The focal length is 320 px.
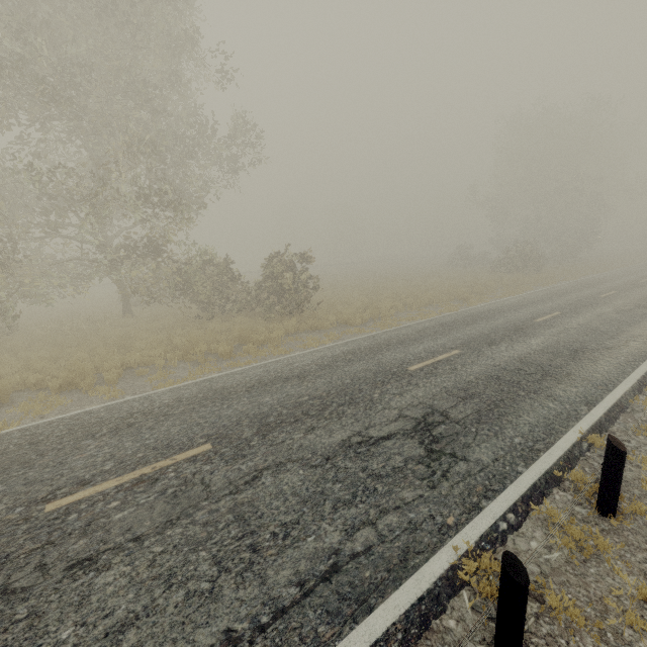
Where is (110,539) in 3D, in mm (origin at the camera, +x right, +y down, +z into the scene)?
(-2536, 2572, 3855)

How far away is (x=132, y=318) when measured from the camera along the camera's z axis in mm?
17344

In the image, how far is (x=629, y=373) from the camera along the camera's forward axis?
781cm

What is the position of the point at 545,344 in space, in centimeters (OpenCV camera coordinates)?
(680, 64, 991)

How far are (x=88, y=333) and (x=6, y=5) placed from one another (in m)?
11.5

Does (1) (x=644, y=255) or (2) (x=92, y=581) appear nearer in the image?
(2) (x=92, y=581)

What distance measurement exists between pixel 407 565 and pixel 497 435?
10.1 ft

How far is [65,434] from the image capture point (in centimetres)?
636

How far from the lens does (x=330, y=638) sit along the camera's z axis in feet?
9.36

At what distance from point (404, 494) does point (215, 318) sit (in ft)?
45.1

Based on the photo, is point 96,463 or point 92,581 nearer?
point 92,581

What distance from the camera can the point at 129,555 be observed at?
3.64m

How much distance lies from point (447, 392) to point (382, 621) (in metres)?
4.83

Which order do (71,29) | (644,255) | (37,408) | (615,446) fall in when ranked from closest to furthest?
(615,446) → (37,408) → (71,29) → (644,255)

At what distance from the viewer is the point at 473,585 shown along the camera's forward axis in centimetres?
329

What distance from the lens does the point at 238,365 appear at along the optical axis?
10203 millimetres

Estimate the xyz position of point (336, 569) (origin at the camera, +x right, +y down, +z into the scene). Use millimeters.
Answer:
(134, 2607, 3426)

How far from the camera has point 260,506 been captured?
424cm

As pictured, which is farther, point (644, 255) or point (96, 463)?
point (644, 255)

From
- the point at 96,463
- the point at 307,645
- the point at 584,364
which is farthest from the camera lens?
the point at 584,364

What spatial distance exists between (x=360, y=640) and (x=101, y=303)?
28.0 meters

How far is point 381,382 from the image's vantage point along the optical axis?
7.77 m

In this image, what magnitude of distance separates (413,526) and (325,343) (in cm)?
835
